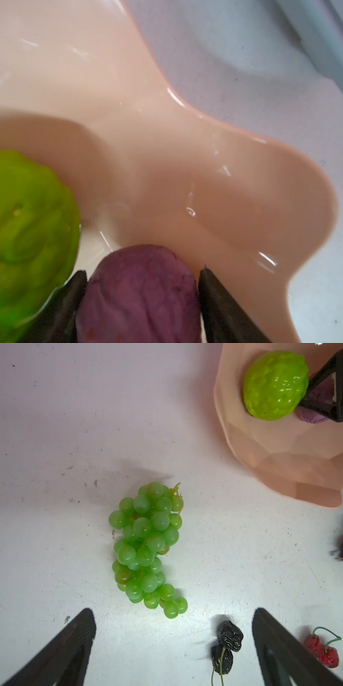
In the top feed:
What's the fingertip-to-target distance if the target is the bumpy purple ball at (141, 290)?
24mm
